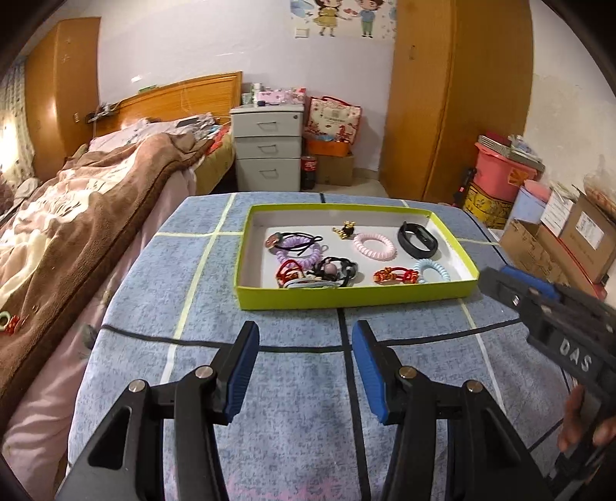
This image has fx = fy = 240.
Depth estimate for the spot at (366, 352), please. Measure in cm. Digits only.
9.3
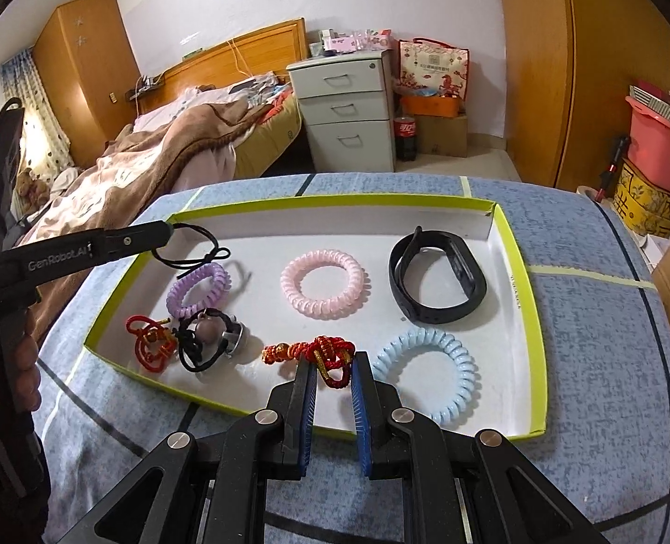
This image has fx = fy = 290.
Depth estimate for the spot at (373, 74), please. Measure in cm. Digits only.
92.0
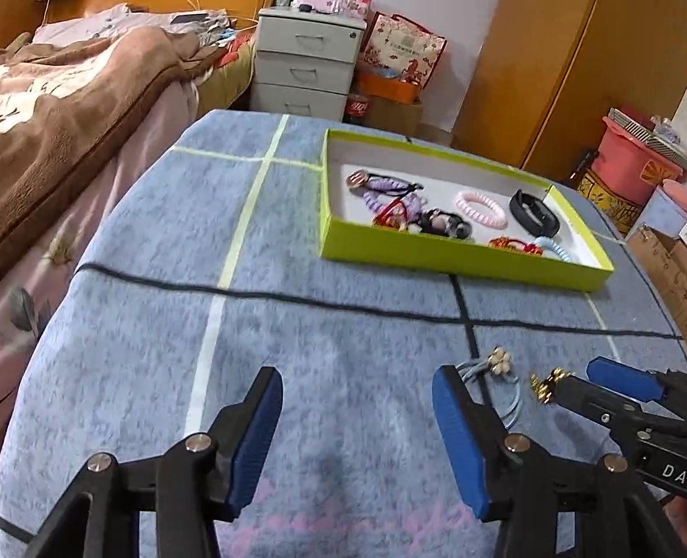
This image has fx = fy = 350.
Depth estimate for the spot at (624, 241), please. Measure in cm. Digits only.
38.8
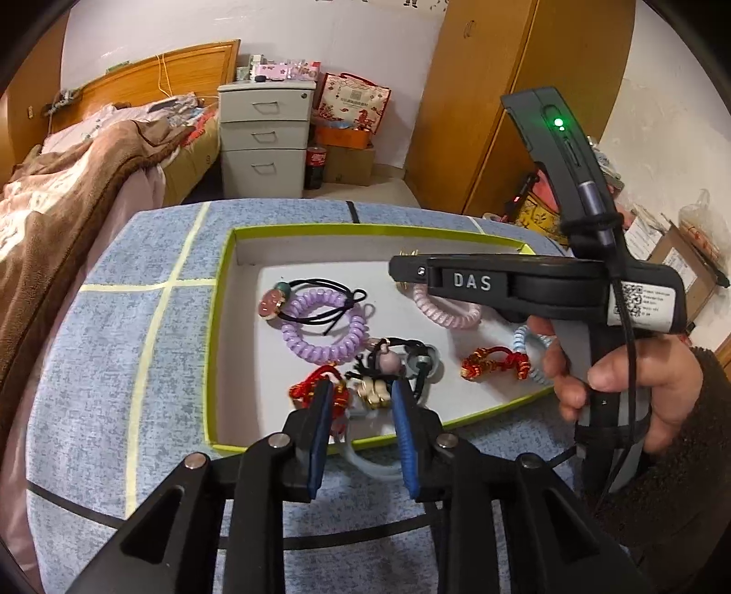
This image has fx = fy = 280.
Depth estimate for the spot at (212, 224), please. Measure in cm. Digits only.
22.7
